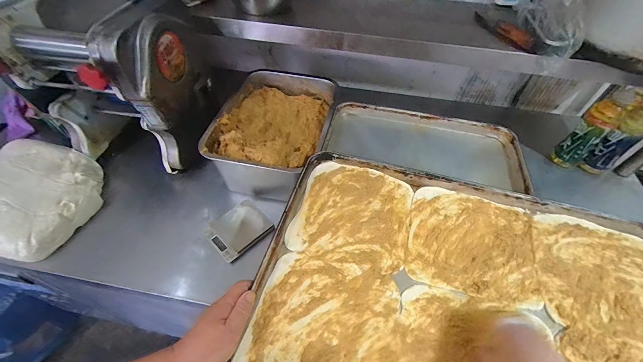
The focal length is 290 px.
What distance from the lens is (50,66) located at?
52.0 cm

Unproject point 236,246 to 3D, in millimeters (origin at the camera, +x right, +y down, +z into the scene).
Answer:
(-180, 138, 610)

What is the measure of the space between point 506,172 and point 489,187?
146mm

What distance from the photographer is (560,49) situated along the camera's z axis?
562 mm

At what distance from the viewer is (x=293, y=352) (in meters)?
0.35

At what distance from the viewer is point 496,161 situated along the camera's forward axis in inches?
24.57

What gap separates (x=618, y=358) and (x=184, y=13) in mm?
966

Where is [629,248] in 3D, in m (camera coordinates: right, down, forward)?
(0.489, 0.108, 0.455)

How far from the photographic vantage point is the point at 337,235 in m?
0.45

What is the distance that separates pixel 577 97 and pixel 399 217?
2.954ft

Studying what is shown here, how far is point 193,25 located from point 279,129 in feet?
1.09

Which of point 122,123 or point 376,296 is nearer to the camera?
point 376,296

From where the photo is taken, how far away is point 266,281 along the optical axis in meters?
0.41

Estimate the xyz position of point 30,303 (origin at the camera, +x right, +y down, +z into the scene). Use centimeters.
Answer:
(-93.4, 39.2, 92.1)

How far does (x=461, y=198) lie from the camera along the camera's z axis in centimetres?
50.5

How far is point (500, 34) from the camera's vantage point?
62.0cm

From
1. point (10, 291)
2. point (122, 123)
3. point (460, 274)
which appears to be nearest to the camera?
point (460, 274)

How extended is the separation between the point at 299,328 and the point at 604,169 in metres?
0.92

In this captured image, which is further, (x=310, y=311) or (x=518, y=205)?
(x=518, y=205)

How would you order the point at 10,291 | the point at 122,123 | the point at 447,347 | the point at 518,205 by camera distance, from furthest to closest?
1. the point at 10,291
2. the point at 122,123
3. the point at 518,205
4. the point at 447,347

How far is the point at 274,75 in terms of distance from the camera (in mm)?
824

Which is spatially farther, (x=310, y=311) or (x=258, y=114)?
(x=258, y=114)

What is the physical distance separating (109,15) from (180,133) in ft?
0.79
